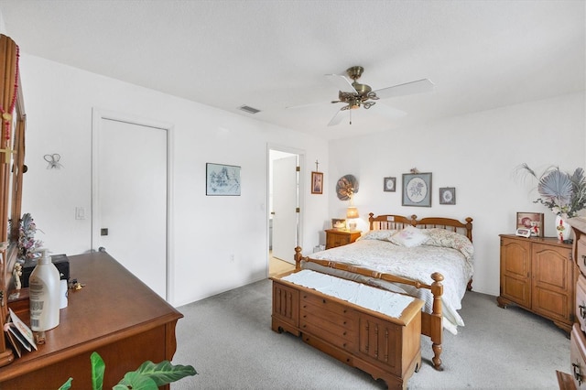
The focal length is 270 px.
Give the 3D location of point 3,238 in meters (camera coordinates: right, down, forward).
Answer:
(-0.98, 0.15, 0.90)

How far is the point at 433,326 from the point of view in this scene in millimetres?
2105

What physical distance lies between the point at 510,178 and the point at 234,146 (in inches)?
147

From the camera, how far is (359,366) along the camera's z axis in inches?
79.0

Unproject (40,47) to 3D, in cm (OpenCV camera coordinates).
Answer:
(-203, -119, 214)

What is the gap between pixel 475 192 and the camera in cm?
377

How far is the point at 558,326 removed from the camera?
2.67m

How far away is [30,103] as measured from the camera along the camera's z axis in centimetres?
227

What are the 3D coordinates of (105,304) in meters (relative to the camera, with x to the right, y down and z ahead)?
(-0.88, 0.51, 1.25)

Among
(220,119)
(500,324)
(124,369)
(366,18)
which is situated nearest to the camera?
(124,369)

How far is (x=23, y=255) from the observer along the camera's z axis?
1.73m

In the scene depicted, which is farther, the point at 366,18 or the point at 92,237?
the point at 92,237

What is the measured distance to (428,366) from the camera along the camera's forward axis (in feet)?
6.98

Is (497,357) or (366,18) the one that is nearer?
(366,18)

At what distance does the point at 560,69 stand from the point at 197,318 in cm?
438

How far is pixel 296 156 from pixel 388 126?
168cm

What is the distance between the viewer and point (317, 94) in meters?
3.05

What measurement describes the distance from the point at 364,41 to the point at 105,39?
198cm

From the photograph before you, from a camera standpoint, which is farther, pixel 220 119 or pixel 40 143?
pixel 220 119

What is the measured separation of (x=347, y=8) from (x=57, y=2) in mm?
1805

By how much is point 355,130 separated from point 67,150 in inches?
156

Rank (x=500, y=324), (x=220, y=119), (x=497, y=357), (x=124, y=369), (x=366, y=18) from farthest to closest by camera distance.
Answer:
1. (x=220, y=119)
2. (x=500, y=324)
3. (x=497, y=357)
4. (x=366, y=18)
5. (x=124, y=369)

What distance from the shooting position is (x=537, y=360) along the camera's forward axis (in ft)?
7.20
